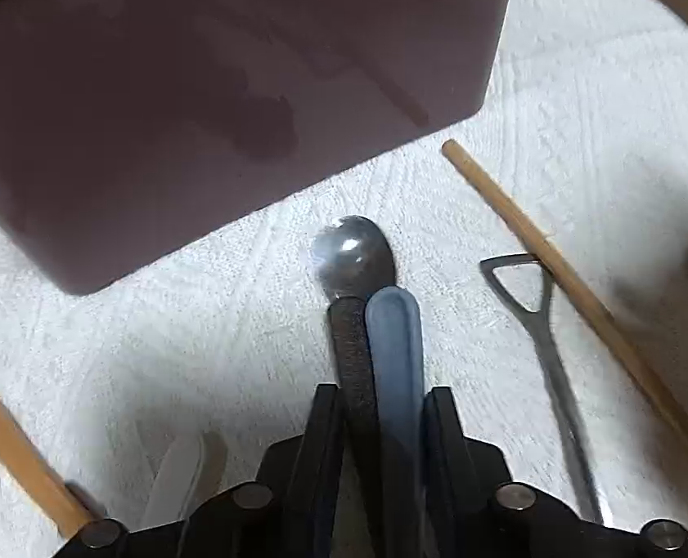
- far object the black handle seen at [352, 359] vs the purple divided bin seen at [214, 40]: The black handle
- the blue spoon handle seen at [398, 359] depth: 13 centimetres
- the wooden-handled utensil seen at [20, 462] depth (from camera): 13 centimetres
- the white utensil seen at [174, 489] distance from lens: 12 centimetres
